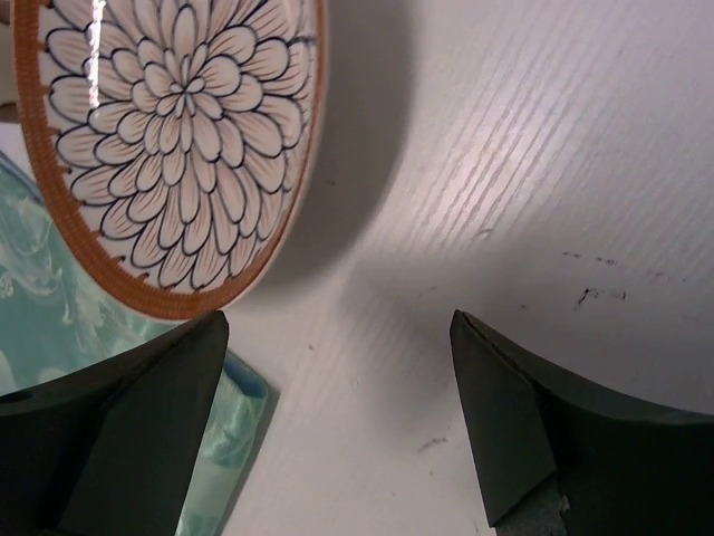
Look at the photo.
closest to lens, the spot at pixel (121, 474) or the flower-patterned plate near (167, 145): The spot at pixel (121, 474)
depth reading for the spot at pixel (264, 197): 189 millimetres
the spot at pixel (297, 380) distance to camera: 208 millimetres
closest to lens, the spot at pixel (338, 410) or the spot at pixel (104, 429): The spot at pixel (104, 429)
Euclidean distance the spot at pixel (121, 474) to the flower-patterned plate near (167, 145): 177 millimetres
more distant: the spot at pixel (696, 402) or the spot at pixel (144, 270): The spot at pixel (144, 270)
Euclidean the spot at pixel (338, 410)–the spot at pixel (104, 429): 131 millimetres
